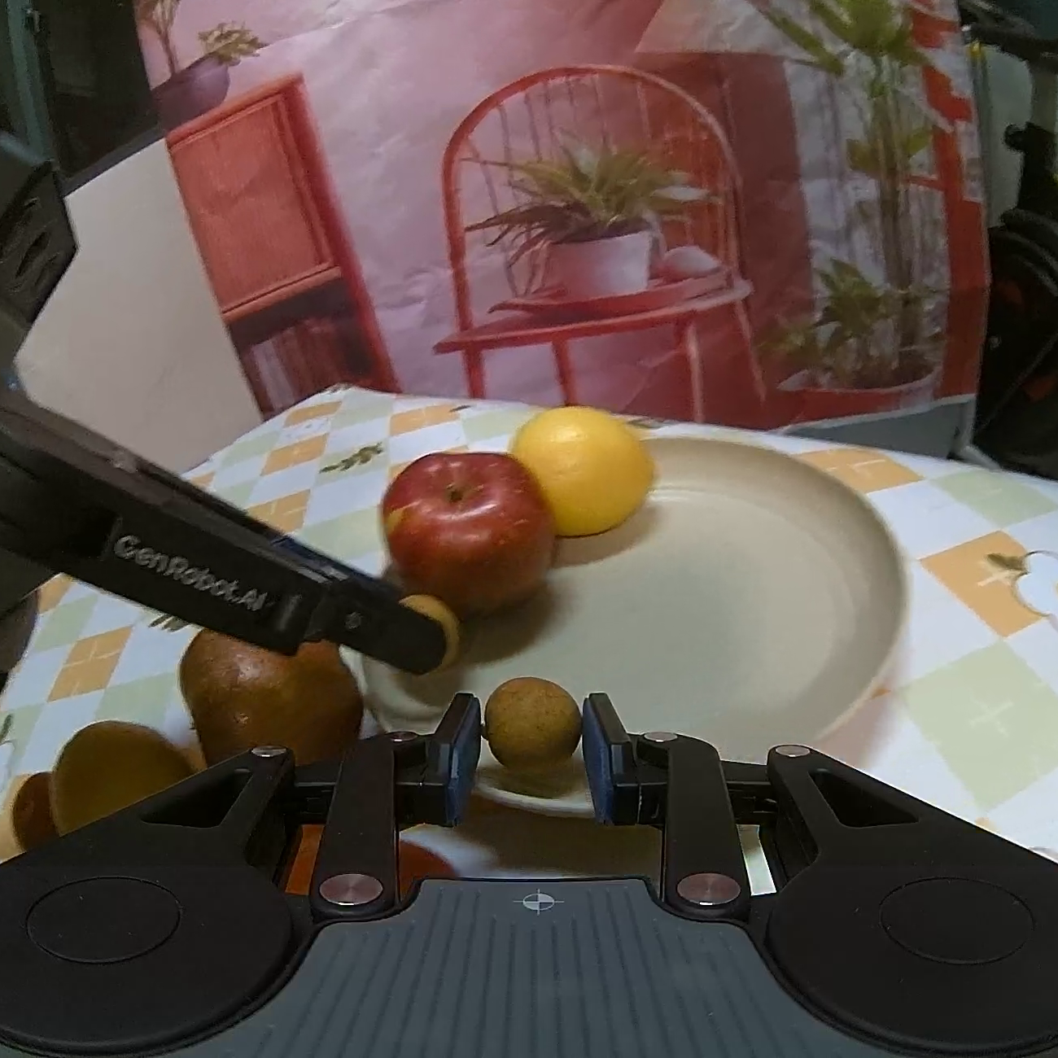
Question: Compared with the right side of the image, does the left side show less or more of the beige plate at (737, 618)?
Answer: less

Question: Tapping the beige plate at (737, 618) on its left edge sends it which way, toward the centre or away from the centre of the image?
Answer: away from the centre

